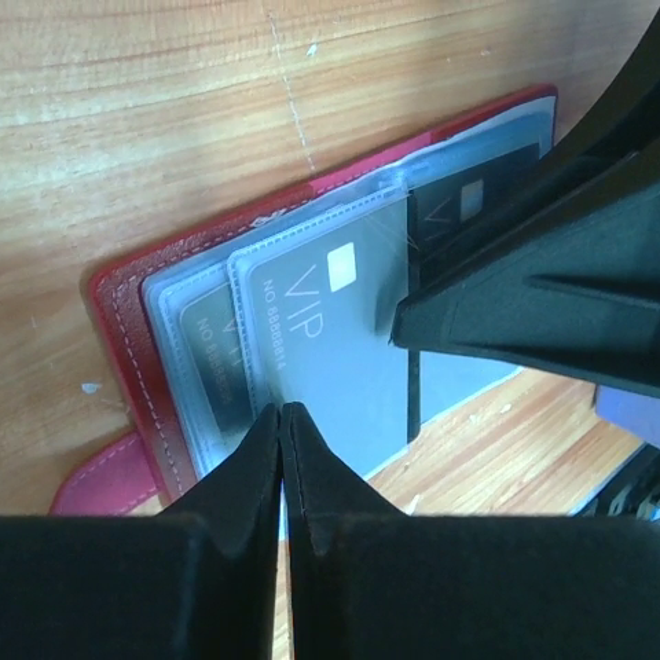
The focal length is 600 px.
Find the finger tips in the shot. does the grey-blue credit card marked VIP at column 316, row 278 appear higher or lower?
higher

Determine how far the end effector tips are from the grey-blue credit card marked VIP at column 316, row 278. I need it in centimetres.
3.5 centimetres

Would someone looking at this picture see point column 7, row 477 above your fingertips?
no

